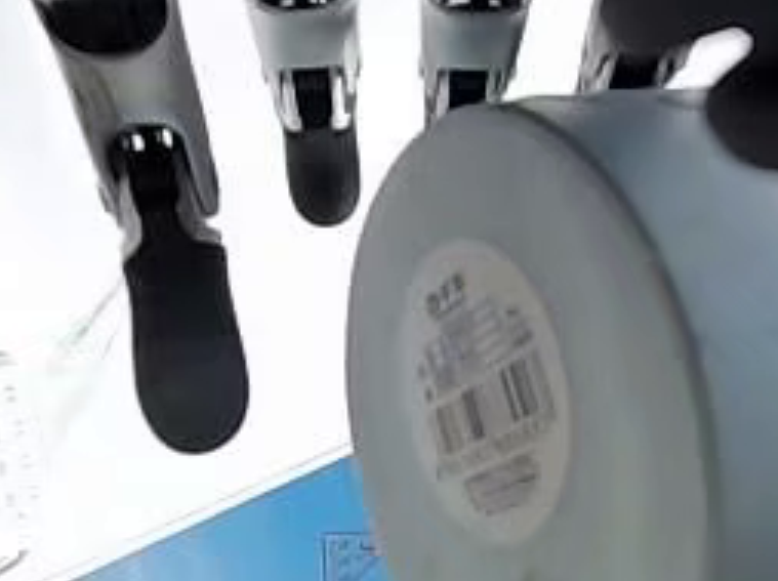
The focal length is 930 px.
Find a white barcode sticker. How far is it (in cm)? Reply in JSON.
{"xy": [490, 410], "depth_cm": 11.4}
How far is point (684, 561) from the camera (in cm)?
9.3
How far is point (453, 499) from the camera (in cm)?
12.3
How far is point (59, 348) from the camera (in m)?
0.868
